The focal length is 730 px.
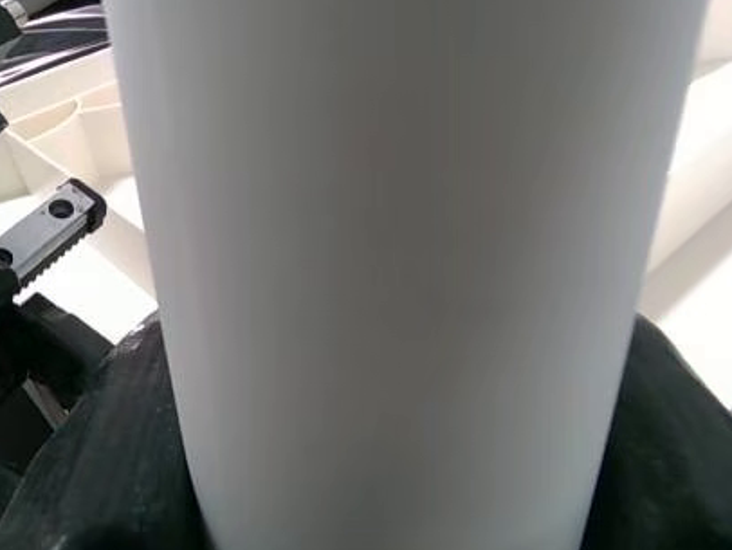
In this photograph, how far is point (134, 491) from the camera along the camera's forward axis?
56 millimetres

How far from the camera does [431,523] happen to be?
0.057 m

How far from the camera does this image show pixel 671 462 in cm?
6.0

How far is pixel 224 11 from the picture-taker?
2.10 inches

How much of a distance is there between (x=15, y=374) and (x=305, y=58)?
0.462 ft

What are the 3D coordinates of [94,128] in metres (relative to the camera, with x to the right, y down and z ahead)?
(-0.126, -0.068, 0.322)

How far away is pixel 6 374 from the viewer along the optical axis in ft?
0.534

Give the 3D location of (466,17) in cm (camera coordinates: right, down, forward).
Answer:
(0.7, -1.9, 5.2)

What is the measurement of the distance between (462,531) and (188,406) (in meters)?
0.024

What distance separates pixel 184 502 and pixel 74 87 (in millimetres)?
376

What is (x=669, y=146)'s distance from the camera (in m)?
0.064

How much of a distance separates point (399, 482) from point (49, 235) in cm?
13.9

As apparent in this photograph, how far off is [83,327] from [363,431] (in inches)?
5.14

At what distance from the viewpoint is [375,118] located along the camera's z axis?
5.5 centimetres

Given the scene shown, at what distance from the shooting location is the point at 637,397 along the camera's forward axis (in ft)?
0.212

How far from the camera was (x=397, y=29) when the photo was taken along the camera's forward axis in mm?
52

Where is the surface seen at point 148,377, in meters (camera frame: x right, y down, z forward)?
(-0.020, 0.009, 0.065)
